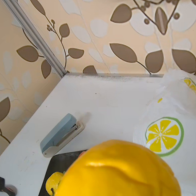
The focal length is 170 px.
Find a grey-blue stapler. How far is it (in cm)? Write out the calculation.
Position in the image: (62, 134)
Edge pixels: (52, 129), (66, 144)
Size in pixels = sqrt((66 - 52)^2 + (144 - 129)^2) = 21 px
Real size: about 6.6 cm
Depth = focal length * real size / size in pixels = 170 * 6.6 / 21 = 53.4 cm
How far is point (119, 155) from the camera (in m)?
0.07
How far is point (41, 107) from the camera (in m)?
0.78
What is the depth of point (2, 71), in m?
0.71
